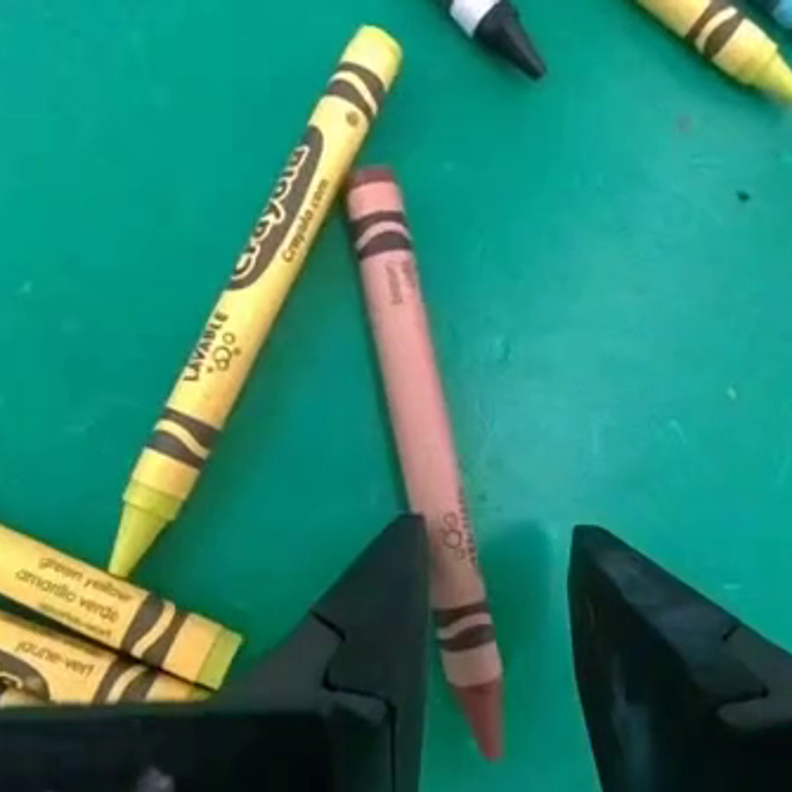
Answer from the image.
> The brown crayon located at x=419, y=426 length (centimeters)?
around 9.1 centimeters
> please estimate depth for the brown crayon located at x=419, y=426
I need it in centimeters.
Looks like 11.6 centimeters.
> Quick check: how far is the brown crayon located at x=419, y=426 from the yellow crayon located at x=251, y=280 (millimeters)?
33 millimeters or so.
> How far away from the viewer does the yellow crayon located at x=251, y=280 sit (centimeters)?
Approximately 11.2 centimeters.
